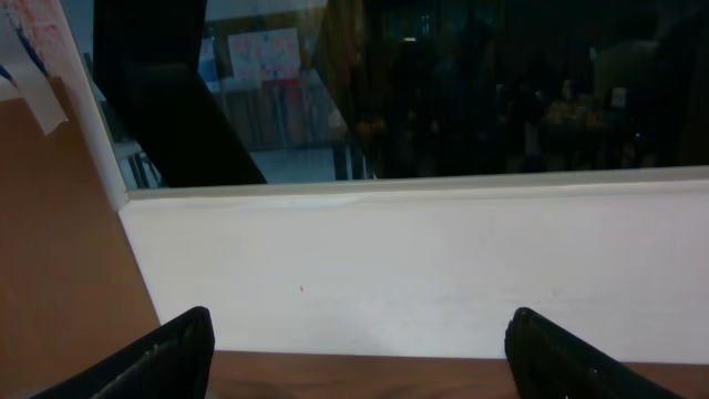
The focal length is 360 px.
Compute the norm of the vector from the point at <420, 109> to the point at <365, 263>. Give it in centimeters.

Straight line: 29.3 cm.

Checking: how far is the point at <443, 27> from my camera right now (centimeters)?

I'd say 54.3 cm.

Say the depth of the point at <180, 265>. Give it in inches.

28.7 in.

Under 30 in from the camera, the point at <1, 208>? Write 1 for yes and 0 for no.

1

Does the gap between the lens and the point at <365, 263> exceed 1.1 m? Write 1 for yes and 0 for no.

0

